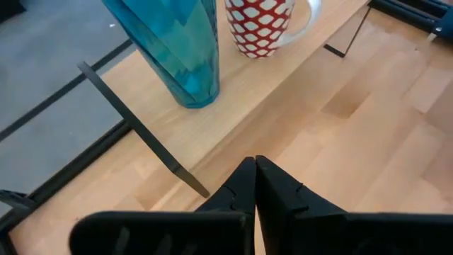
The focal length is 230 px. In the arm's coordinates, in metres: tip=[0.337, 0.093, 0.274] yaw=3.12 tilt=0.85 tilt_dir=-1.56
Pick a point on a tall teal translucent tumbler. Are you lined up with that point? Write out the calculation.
Tall teal translucent tumbler: pixel (168, 25)
Where the gripper would land if lowered vertically: (242, 228)
Offset right in the image ≈ -0.053 m
Offset up in the image ≈ 0.111 m
Image right, in the arm's axes = (cos(yaw), sin(yaw)) = (cos(3.12), sin(3.12)) = (-1.000, 0.022)
Image up, in the arm's axes = (-sin(yaw), cos(yaw)) = (-0.022, -1.000)
Move = offset right × image right + offset up × image up = -0.053 × (-1.000, 0.022) + 0.111 × (-0.022, -1.000) = (0.051, -0.112) m
Goal = tip + move = (0.337, 0.093) + (0.051, -0.112) = (0.388, -0.019) m
Distance to move = √(0.051² + (-0.112)²) = 0.123 m
Lined up (within 0.02 m)? 0.123 ≥ 0.02, so no
